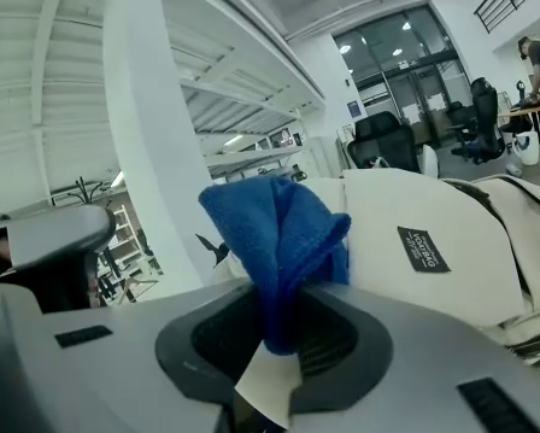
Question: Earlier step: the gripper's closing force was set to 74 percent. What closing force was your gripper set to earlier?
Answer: My gripper's closing force was set to 74 percent.

Question: Give the depth of the spot at (x=374, y=158) relative to the camera.
Answer: 1.07m

Question: Guess how far the spot at (x=178, y=40) is from the lens.
Answer: 1.21m

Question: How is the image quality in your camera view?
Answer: Bright but slightly blurry

Question: Is the blue cloth seen at (x=271, y=228) nearer the camera than the spot at (x=342, y=157), or is it the reverse?
Answer: the blue cloth seen at (x=271, y=228)

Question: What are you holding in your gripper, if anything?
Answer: I am holding a blue cloth between my gripper's jaws.

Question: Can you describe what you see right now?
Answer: My gripper has a blue cloth in front of a cream-colored fabric item with a dark label, in a large white room with office chairs, shelves and a person at a desk on the right.

Question: In this picture, how far from the camera is the spot at (x=368, y=66)?
Answer: 3.83m

